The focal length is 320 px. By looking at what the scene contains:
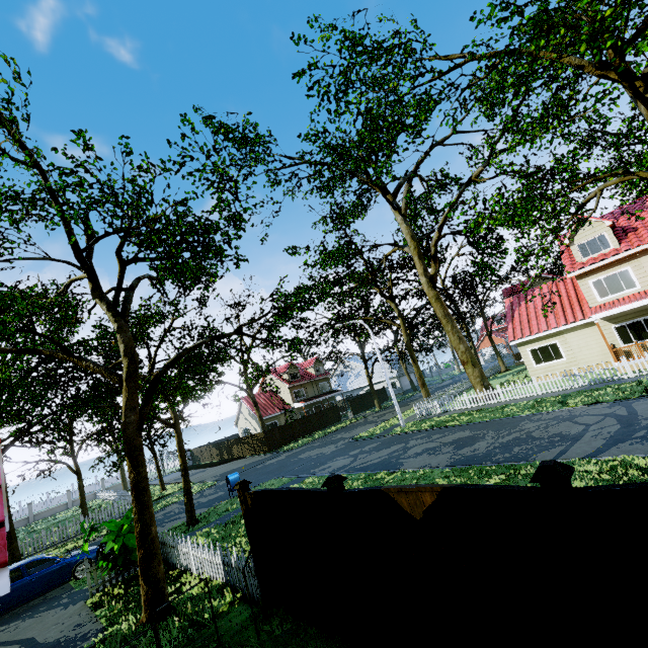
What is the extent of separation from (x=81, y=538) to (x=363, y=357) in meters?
32.0

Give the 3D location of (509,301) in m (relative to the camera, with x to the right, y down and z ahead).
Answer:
(15.26, -1.87, 26.61)

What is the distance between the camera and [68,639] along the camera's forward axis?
805 cm

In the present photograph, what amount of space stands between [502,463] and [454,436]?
5515mm

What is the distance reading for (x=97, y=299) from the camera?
30.3 ft

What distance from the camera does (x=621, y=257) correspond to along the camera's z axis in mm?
18953

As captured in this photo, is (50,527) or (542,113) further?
(50,527)

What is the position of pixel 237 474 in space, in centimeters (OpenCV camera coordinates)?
(-498, 864, 1862)

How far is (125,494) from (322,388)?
26.6m

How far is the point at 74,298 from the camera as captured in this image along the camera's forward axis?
33.4 feet

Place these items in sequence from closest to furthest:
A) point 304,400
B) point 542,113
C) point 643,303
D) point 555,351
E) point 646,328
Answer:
1. point 542,113
2. point 643,303
3. point 646,328
4. point 555,351
5. point 304,400

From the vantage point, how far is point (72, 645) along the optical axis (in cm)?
769

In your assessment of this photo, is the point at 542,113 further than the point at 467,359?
No

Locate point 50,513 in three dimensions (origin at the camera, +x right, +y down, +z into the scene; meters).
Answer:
(-30.77, 21.33, 36.41)

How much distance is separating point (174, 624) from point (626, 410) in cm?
1616

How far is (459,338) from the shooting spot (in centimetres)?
2411

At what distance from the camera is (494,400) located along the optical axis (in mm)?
21375

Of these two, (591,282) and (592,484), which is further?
(591,282)

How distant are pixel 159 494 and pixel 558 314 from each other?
3400cm

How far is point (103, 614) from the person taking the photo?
8.84 metres

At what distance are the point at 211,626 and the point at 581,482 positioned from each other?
8.94m

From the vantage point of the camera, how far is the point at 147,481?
26.3ft

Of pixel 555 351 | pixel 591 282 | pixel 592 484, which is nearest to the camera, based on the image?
pixel 592 484
